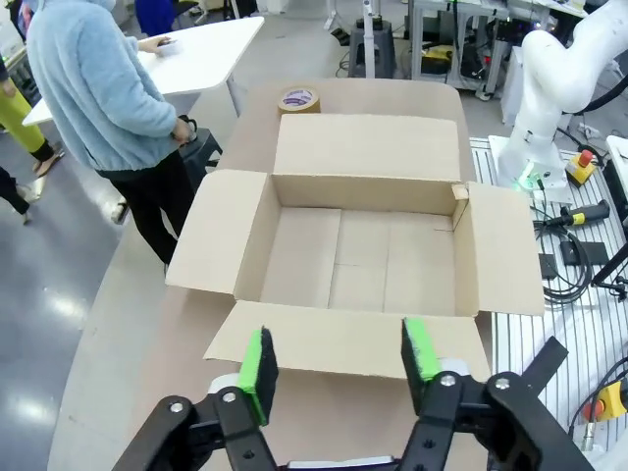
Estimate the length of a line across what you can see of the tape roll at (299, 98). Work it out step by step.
Physical size ≈ 10.3 cm
Edges: (278, 101), (319, 99)
Size in pixels = sqrt((319 - 278)^2 + (101 - 99)^2) = 41 px
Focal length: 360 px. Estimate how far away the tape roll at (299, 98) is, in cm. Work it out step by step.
Distance from the camera = focal length * physical size / size in pixels = 360 * 10.3 / 41 = 90.4 cm
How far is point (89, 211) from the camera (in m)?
2.056
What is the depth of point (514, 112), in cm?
198.6
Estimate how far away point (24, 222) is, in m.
2.129
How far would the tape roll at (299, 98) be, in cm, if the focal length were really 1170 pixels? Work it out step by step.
Distance from the camera = focal length * physical size / size in pixels = 1170 * 10.3 / 41 = 293.9 cm
